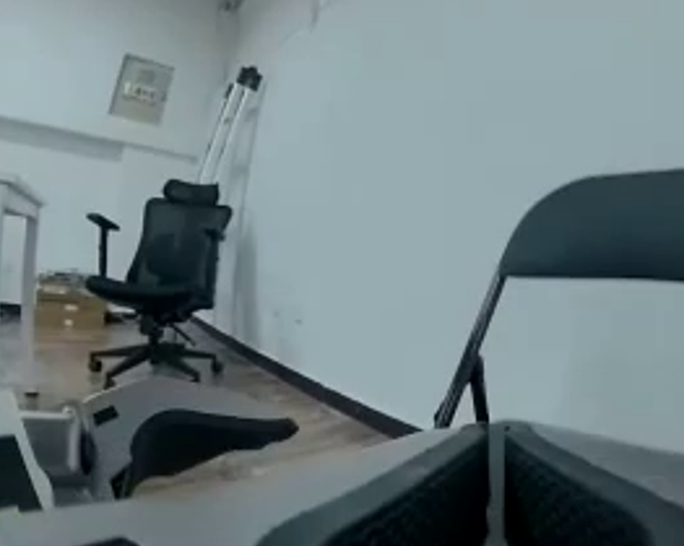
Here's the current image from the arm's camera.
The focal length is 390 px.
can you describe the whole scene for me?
it's a plain room with pale walls and a wood-look floor, seen at a slight tilt. a dark office chair stands near the corner with a tall silvery metal object leaning behind it, and a dark folding chair is on the right. grey and black equipment fills the bottom of the view, and there's part of a white table on the left.
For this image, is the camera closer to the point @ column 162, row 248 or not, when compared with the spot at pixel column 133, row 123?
yes
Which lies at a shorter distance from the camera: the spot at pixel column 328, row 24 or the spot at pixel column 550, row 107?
the spot at pixel column 550, row 107
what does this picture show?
a tilted view of a white-walled room with chairs, part of a table, a brown box on the floor and some grey and black equipment up close.
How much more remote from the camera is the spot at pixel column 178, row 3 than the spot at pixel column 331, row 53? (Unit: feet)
about 4.5 feet
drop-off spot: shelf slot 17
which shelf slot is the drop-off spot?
slot 17
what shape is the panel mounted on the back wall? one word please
rectangular
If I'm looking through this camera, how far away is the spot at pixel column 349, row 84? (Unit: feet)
about 5.5 feet
